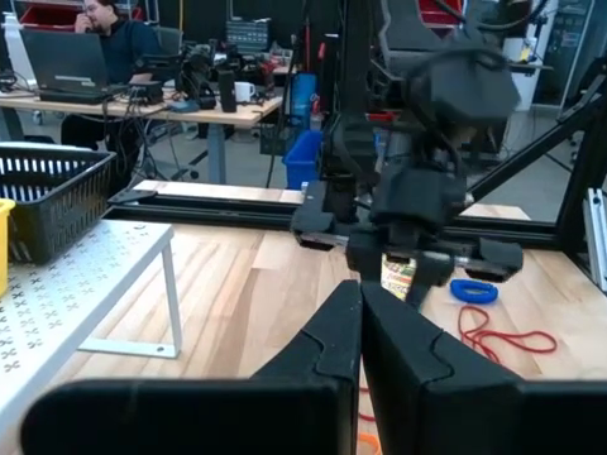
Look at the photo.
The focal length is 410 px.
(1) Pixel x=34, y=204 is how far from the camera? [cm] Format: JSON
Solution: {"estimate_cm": 25.4}
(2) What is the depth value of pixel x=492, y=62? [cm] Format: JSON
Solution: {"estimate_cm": 28.7}
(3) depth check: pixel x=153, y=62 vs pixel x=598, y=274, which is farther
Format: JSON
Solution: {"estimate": "pixel x=153, y=62"}
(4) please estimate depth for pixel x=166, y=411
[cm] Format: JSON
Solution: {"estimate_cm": 3.5}
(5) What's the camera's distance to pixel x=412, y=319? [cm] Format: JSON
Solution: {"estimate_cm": 8.0}
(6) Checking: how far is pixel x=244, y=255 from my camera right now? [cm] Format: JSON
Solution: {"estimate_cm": 58.4}
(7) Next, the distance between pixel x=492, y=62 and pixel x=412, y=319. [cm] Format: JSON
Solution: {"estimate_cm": 27.2}
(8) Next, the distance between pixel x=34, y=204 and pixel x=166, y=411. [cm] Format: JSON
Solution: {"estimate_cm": 26.7}
